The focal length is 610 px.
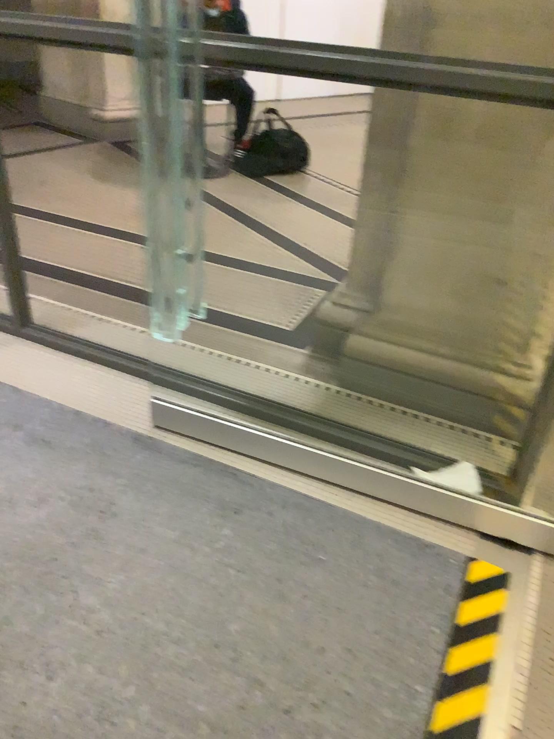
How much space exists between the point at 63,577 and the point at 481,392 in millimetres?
1458

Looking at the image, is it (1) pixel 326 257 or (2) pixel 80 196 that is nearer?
(1) pixel 326 257

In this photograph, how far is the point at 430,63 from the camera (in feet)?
4.77

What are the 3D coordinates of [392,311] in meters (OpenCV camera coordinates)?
(0.42, -0.18, 2.23)

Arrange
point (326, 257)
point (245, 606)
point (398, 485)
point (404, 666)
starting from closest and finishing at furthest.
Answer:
point (404, 666)
point (245, 606)
point (398, 485)
point (326, 257)

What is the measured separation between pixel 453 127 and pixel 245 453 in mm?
1184

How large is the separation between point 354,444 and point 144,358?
92cm

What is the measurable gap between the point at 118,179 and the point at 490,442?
3.37 metres

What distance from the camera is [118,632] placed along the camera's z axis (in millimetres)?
1430

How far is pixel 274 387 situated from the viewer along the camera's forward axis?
2.32 meters

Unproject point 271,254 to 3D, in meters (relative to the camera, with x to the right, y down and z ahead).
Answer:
(-0.03, -0.60, 3.43)

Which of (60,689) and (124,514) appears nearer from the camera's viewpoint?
(60,689)

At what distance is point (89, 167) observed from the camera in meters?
4.63

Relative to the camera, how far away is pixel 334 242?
11.9 feet

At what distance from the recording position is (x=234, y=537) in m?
1.69

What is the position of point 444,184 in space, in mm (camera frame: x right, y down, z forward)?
(532, -558, 1933)

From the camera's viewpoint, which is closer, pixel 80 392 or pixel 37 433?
pixel 37 433

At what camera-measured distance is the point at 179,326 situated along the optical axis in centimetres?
201

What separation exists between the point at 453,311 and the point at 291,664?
4.16ft

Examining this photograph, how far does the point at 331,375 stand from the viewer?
240 centimetres

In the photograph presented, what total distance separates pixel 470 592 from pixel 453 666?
0.24 metres

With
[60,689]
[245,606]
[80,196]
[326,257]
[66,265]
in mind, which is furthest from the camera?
[80,196]

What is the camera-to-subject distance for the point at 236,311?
290 centimetres
